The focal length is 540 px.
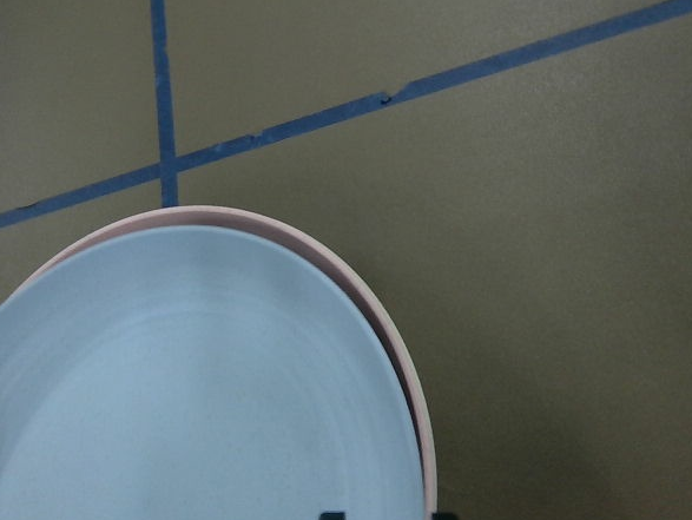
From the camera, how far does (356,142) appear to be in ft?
0.91

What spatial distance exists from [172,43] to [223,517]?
27.0cm

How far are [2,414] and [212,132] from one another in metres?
0.17

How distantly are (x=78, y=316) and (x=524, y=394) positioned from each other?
7.37 inches

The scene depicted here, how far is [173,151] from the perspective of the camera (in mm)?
308

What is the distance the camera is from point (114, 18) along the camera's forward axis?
35.8 centimetres

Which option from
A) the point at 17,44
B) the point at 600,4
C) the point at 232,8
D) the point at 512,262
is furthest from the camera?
the point at 17,44

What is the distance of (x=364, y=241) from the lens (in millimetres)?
259

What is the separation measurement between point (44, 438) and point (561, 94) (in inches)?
10.74

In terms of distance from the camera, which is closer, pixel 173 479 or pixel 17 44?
pixel 173 479

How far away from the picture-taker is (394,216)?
259mm

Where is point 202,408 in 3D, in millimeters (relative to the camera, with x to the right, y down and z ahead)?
(-58, 60, 219)

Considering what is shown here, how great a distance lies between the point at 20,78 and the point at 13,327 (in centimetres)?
22.5

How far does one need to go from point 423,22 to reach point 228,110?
0.12 meters

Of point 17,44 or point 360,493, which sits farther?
point 17,44

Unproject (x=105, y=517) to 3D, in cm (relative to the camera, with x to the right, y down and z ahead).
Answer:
(-9.5, 10.2, 21.6)

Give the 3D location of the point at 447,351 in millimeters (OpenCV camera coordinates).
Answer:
(43, 39, 235)

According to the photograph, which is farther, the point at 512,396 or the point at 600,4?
the point at 600,4

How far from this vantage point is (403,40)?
0.938 ft

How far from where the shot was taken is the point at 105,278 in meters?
0.23

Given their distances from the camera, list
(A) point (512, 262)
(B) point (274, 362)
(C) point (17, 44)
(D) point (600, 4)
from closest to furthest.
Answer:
(B) point (274, 362), (A) point (512, 262), (D) point (600, 4), (C) point (17, 44)

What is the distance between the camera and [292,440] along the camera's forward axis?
0.680ft

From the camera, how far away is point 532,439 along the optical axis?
0.712 feet
